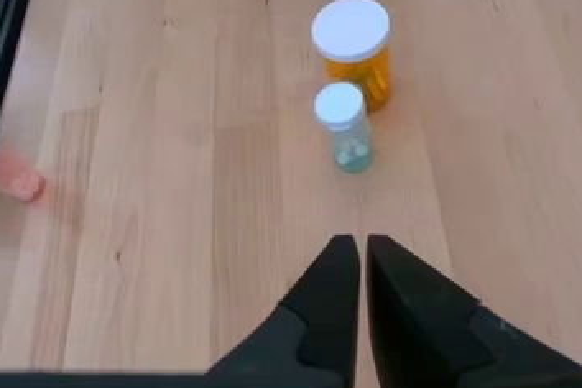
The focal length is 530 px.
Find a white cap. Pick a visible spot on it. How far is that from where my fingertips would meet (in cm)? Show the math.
Where the fingertips would meet: pixel (360, 257), depth ≈ 10.9 cm
White cap: pixel (351, 23), depth ≈ 30.8 cm
Forward = object depth − fingertip depth = 30.8 − 10.9 = 19.9 cm
Right of the fingertips ≈ 1.4 cm
Down from the fingertips ≈ -10.1 cm
Straight-line distance = √(forward² + right² + down²) = √(19.9² + 1.4² + (-10.1)²) = 22.4 cm
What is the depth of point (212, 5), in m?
0.438
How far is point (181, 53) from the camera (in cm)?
41.9
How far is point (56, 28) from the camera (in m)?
0.470
